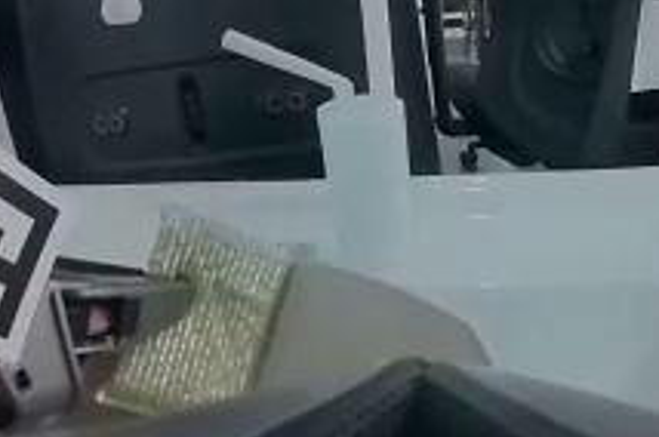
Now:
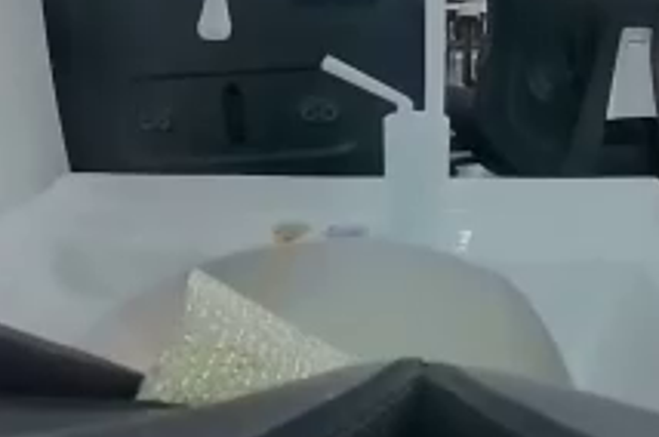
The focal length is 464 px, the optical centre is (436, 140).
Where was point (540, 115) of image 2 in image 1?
[553, 90]
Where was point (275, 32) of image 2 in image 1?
[220, 13]
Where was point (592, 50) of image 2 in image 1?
[610, 13]
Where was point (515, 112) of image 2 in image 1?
[522, 88]
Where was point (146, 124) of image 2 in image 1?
[102, 126]
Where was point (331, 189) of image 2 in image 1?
[281, 191]
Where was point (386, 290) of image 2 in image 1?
[330, 331]
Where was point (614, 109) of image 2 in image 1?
[639, 79]
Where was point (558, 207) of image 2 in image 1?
[564, 210]
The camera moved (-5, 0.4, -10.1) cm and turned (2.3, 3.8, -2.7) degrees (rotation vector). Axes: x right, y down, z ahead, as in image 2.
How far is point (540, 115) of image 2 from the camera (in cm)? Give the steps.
In image 1: (553, 90)
Lens distortion: small
Corrected for the turn = (553, 90) rotated by (-2.3, -3.8, 2.7) degrees = (522, 114)
Shift in x = 522 − 540 = -18 px
Pixels from centre = 522 − 436 = 86 px
Depth = (focal length × move right − pixels from centre × move ahead) / shift = (464 × (-5) − 86 × (-10.1)) / (-18) = (-2320 − (-868.6)) / (-18) = -1451.4 / (-18) = 80.6 cm
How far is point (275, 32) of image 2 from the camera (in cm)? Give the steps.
In image 1: (220, 13)
Lens distortion: too large to triangulate
Depth by eye ≈ 58.1 cm
